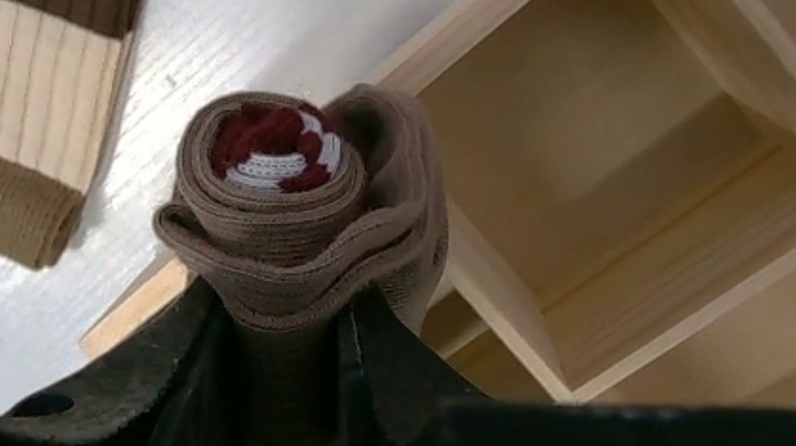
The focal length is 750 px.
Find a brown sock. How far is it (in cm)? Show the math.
Position in the image: (287, 228)
Edges: (220, 294), (443, 206)
Size in pixels = √((443 − 220)² + (294 − 206)²) = 240 px
Real size ≈ 3.9 cm
Depth = focal length × real size ÷ size in pixels = 750 × 3.9 ÷ 240 = 12.2 cm
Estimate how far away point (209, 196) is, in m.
0.12
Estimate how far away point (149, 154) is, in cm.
21.3
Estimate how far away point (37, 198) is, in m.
0.21
